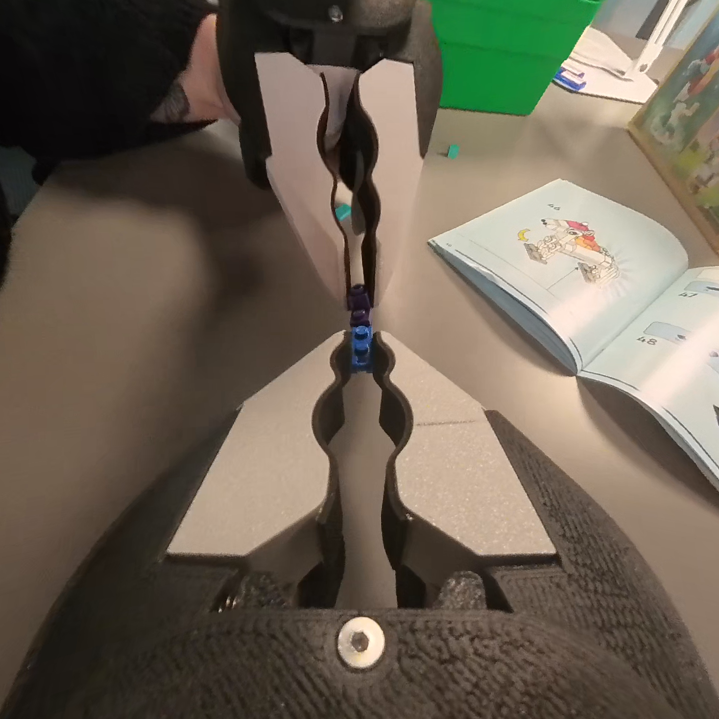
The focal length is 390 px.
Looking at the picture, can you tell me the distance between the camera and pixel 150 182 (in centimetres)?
25.2

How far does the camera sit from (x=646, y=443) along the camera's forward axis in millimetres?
209

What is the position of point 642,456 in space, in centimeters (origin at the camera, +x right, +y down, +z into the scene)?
(14.9, 5.2, 20.4)

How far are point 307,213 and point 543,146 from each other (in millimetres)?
325

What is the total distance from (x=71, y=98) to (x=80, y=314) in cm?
13.6

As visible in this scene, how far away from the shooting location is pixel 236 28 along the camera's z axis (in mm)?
155

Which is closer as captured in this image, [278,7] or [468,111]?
[278,7]

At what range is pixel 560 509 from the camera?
0.07 meters

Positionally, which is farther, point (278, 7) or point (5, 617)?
point (278, 7)

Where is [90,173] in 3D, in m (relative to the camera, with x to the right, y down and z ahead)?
(-0.165, -0.114, 0.248)

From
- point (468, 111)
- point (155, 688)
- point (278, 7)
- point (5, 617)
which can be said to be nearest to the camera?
point (155, 688)

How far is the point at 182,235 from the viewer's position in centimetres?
23.2

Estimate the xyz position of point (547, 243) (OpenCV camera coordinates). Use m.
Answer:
(0.131, -0.080, 0.275)

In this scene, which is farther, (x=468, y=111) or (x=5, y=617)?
(x=468, y=111)

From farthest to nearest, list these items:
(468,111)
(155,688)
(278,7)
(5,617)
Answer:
1. (468,111)
2. (278,7)
3. (5,617)
4. (155,688)

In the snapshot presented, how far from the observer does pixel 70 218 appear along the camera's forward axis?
22.4 cm

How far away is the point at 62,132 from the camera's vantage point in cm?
24.0

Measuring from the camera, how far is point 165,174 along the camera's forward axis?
26.0 centimetres

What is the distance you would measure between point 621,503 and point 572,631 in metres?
0.17

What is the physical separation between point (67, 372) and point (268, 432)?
139mm

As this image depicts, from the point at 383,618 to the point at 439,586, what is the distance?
24 millimetres

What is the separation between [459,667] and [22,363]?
20.7 cm

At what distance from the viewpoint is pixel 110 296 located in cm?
20.1
